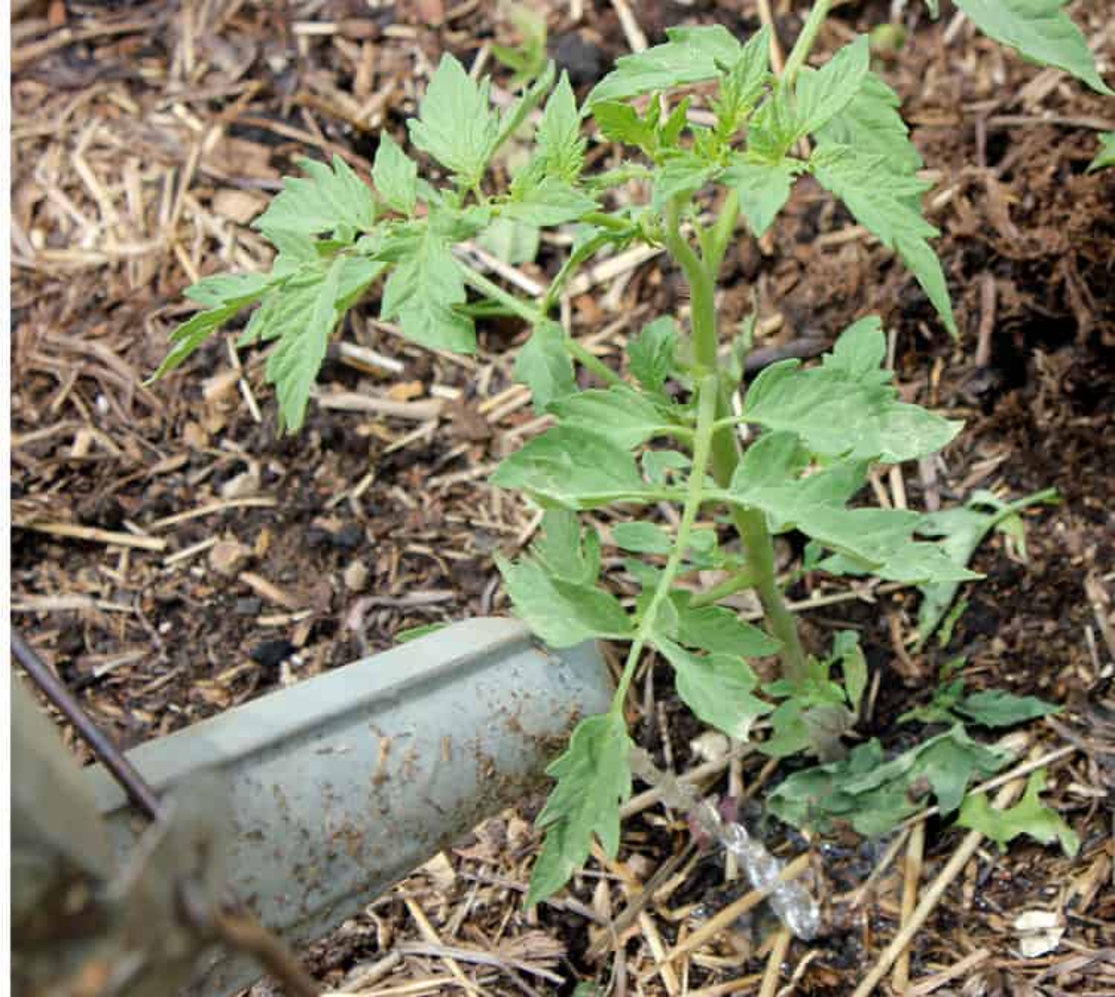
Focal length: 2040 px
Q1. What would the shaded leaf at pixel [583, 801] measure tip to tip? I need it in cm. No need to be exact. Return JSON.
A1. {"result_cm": 6}

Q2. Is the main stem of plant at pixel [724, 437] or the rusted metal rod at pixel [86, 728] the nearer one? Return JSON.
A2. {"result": "rusted metal rod"}

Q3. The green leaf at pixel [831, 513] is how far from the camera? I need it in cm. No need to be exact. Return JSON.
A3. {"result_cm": 62}

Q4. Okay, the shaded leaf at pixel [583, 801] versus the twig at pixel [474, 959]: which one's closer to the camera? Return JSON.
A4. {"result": "shaded leaf"}

